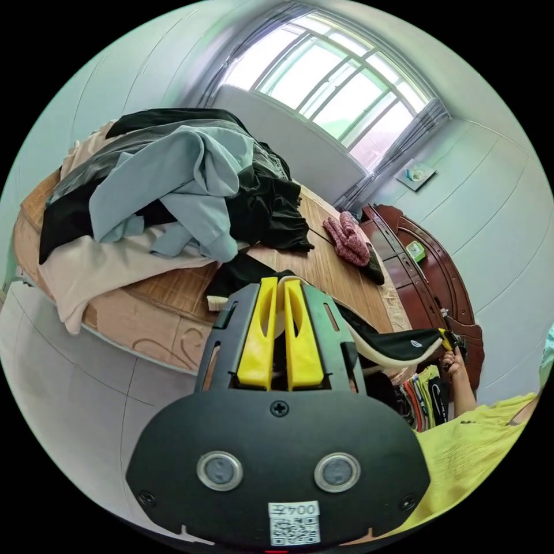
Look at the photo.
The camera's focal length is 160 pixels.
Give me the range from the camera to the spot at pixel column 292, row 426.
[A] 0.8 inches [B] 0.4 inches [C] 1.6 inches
[C] 1.6 inches
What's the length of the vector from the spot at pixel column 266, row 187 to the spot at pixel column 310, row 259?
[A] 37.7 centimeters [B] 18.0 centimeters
[A] 37.7 centimeters
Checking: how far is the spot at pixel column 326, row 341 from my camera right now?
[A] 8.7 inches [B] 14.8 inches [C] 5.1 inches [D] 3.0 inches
[D] 3.0 inches
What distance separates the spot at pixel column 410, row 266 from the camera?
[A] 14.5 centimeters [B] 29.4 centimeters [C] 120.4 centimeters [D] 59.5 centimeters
[C] 120.4 centimeters
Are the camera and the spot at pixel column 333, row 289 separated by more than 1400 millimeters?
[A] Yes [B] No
[B] No
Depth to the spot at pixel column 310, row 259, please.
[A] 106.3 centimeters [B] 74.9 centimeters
[B] 74.9 centimeters
